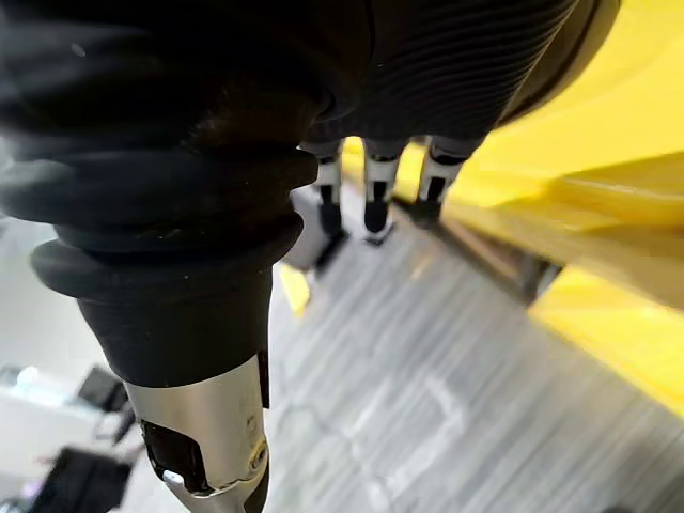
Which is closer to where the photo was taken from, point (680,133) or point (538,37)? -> Point (538,37)
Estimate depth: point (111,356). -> Roughly 2.4 in
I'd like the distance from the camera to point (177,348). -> Roughly 2.4 in
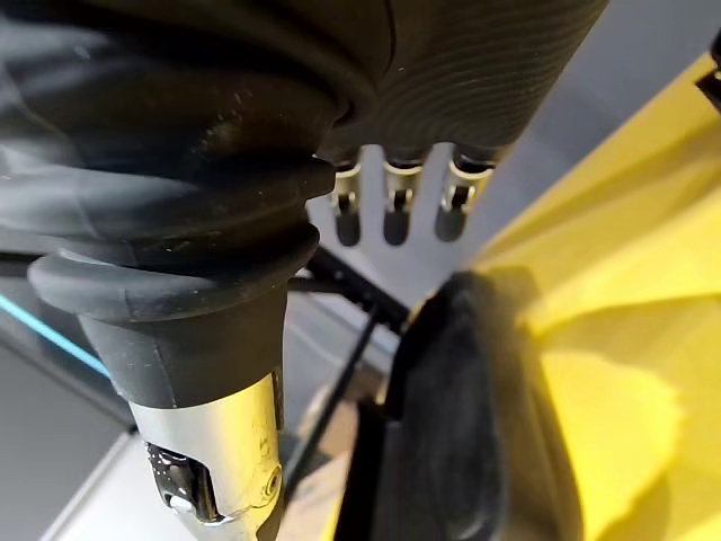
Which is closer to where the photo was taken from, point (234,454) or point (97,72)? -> Point (97,72)
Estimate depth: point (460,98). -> Roughly 3.1 in
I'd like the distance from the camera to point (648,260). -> Roughly 6.7 in
